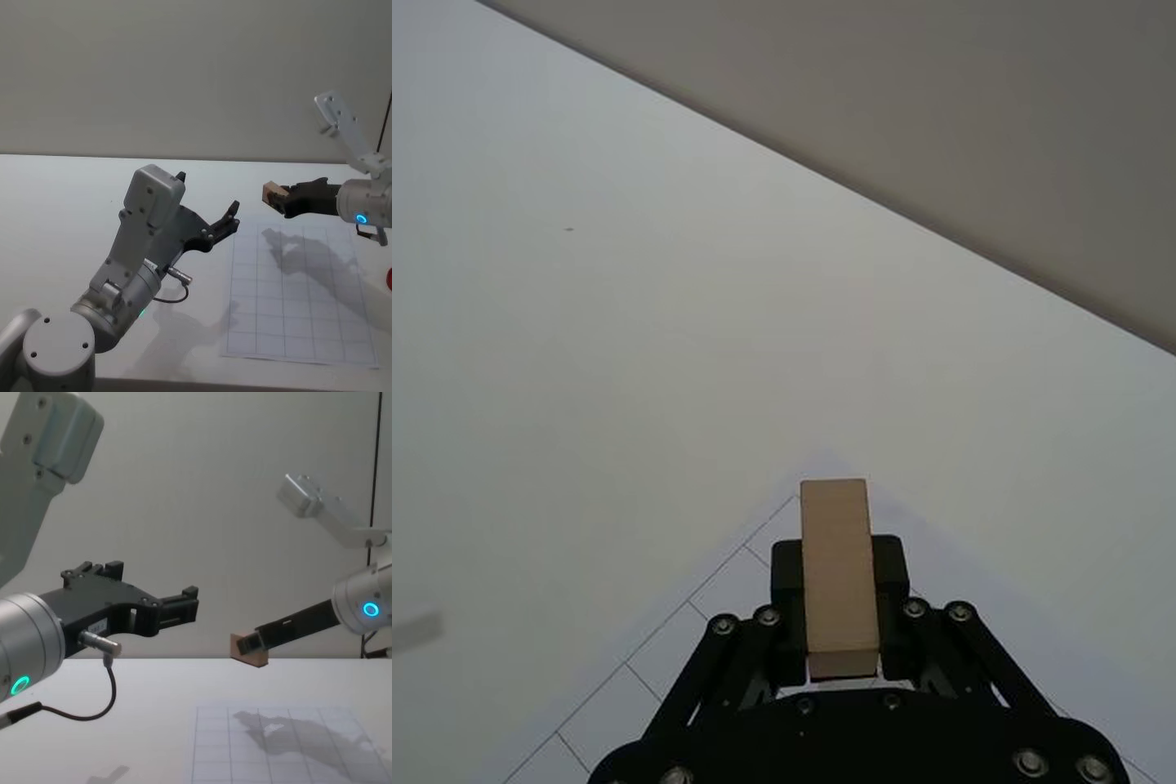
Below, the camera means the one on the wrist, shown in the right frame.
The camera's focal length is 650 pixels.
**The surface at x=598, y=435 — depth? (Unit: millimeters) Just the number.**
315

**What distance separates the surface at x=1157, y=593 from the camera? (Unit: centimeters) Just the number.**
25.4

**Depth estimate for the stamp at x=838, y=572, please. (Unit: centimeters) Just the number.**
15.8

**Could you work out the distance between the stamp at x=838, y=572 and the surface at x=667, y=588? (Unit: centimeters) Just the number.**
13.3

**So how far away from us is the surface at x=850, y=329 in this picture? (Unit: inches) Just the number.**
13.4

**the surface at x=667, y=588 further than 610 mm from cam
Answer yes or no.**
No.

